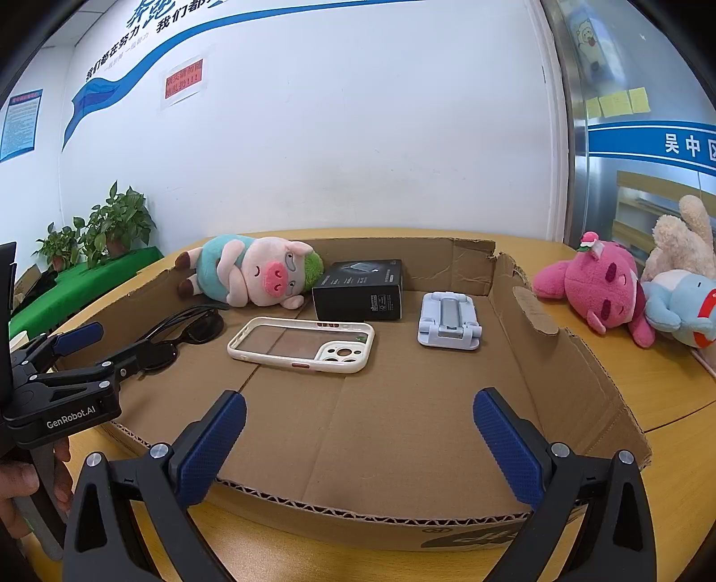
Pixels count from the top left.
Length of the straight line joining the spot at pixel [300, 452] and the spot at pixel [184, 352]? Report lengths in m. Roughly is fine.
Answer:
~0.20 metres
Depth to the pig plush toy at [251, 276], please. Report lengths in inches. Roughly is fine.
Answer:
~13 inches
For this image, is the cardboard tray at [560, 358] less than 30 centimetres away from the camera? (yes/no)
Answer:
Yes
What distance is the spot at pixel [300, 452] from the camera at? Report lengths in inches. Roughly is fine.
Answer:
~7 inches
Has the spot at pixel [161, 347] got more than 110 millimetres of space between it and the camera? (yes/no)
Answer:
Yes
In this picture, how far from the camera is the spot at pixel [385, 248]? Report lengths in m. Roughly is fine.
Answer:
~0.38 metres
